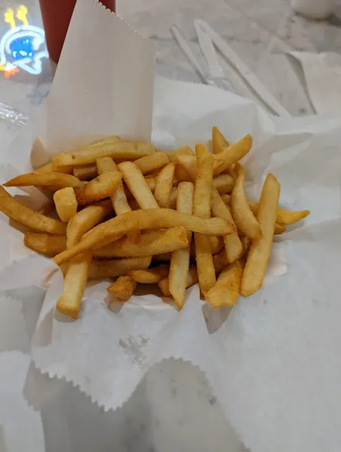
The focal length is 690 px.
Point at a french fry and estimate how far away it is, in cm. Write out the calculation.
Position in the image: (142, 224)
Edge pixels: (53, 258), (230, 224)
Size in pixels = sqrt((230 - 53)^2 + (258 - 224)^2) = 180 px
True size: about 10.0 cm
Distance from the camera = focal length * true size / size in pixels = 690 * 10.0 / 180 = 38.3 cm
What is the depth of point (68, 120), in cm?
44.8
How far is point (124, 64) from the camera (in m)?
0.431
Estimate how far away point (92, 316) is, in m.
0.385
